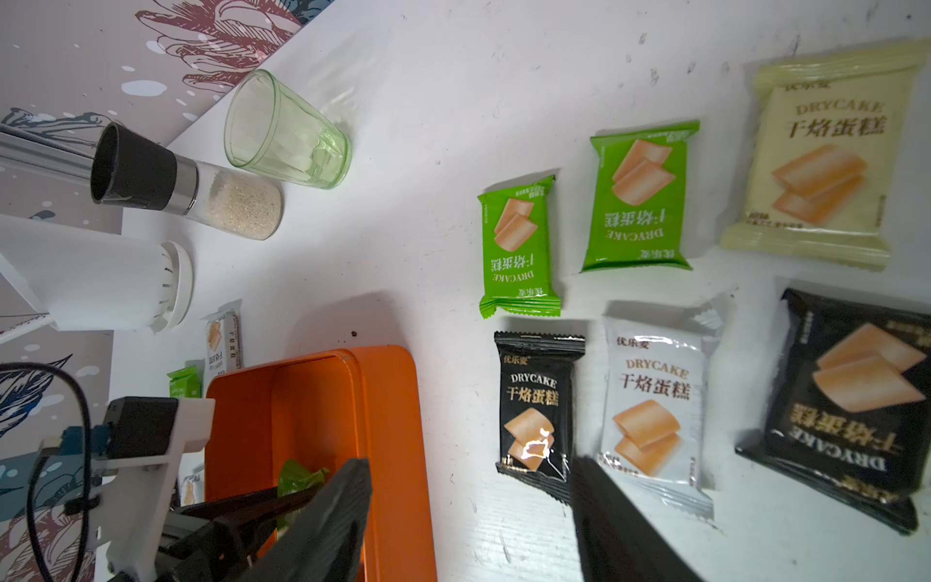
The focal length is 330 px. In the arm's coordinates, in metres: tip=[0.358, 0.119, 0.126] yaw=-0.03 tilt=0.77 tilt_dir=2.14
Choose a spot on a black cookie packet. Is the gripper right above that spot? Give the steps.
Black cookie packet: at (538, 358)
Going straight down, the gripper lands at: (553, 412)
Error right in the image ≈ -0.008 m
Error up in the image ≈ 0.027 m
Image right, in the arm's axes = (cos(yaw), sin(yaw)) = (cos(-0.03), sin(-0.03)) = (1.000, -0.030)
Image up, in the arm's axes = (-sin(yaw), cos(yaw)) = (0.030, 1.000)
Move = error right * image right + error up * image up = -0.008 * (1.000, -0.030) + 0.027 * (0.030, 1.000) = (-0.007, 0.027) m
Target = tip + move = (0.358, 0.119) + (-0.007, 0.027) = (0.351, 0.146) m
Length of the move = sqrt((-0.007)^2 + 0.027^2) = 0.028 m
Lined up (within 0.02 m)? 0.028 >= 0.02, so no
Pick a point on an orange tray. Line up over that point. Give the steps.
Orange tray: at (331, 407)
Going straight down, the gripper lands at: (553, 412)
Error right in the image ≈ -0.198 m
Error up in the image ≈ -0.019 m
Image right, in the arm's axes = (cos(yaw), sin(yaw)) = (cos(-0.03), sin(-0.03)) = (1.000, -0.030)
Image up, in the arm's axes = (-sin(yaw), cos(yaw)) = (0.030, 1.000)
Move = error right * image right + error up * image up = -0.198 * (1.000, -0.030) + (-0.019) * (0.030, 1.000) = (-0.199, -0.013) m
Target = tip + move = (0.358, 0.119) + (-0.199, -0.013) = (0.159, 0.106) m
Length of the move = sqrt((-0.199)^2 + (-0.013)^2) = 0.199 m
Lined up already (within 0.02 m)? 0.199 >= 0.02, so no
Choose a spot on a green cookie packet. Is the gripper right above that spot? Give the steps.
Green cookie packet: at (638, 211)
Going straight down, the gripper lands at: (553, 412)
Error right in the image ≈ 0.048 m
Error up in the image ≈ 0.100 m
Image right, in the arm's axes = (cos(yaw), sin(yaw)) = (cos(-0.03), sin(-0.03)) = (1.000, -0.030)
Image up, in the arm's axes = (-sin(yaw), cos(yaw)) = (0.030, 1.000)
Move = error right * image right + error up * image up = 0.048 * (1.000, -0.030) + 0.100 * (0.030, 1.000) = (0.051, 0.099) m
Target = tip + move = (0.358, 0.119) + (0.051, 0.099) = (0.409, 0.218) m
Length of the move = sqrt(0.051^2 + 0.099^2) = 0.111 m
Lined up (within 0.02 m)? 0.111 >= 0.02, so no
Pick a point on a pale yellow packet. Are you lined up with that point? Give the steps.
Pale yellow packet: at (832, 102)
Going straight down, the gripper lands at: (553, 412)
Error right in the image ≈ 0.125 m
Error up in the image ≈ 0.134 m
Image right, in the arm's axes = (cos(yaw), sin(yaw)) = (cos(-0.03), sin(-0.03)) = (1.000, -0.030)
Image up, in the arm's axes = (-sin(yaw), cos(yaw)) = (0.030, 1.000)
Move = error right * image right + error up * image up = 0.125 * (1.000, -0.030) + 0.134 * (0.030, 1.000) = (0.129, 0.130) m
Target = tip + move = (0.358, 0.119) + (0.129, 0.130) = (0.487, 0.249) m
Length of the move = sqrt(0.129^2 + 0.130^2) = 0.183 m
Lined up (within 0.02 m)? 0.183 >= 0.02, so no
